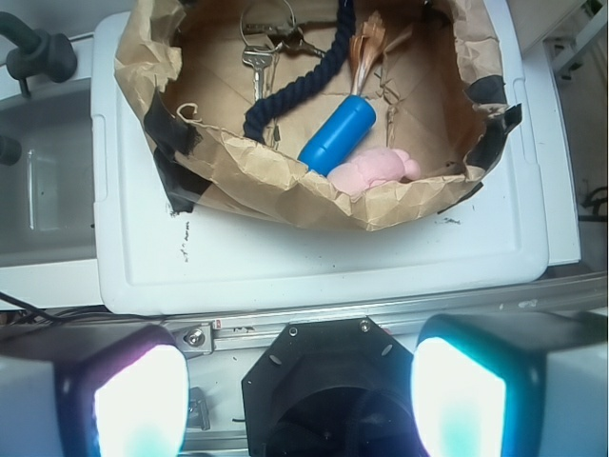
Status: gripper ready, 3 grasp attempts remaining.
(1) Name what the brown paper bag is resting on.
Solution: A white plastic lid or tray.
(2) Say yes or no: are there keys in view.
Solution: Yes, on a ring.
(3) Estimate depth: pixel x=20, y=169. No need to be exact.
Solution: Roughly 0.28 m
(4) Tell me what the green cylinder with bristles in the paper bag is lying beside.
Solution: The cylinder is blue, not green; it's beside a pink object.
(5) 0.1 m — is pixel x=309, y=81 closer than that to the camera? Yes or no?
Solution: No
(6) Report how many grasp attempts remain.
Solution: There are 3 grasp attempts remaining.
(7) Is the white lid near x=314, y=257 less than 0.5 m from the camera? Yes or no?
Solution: Yes
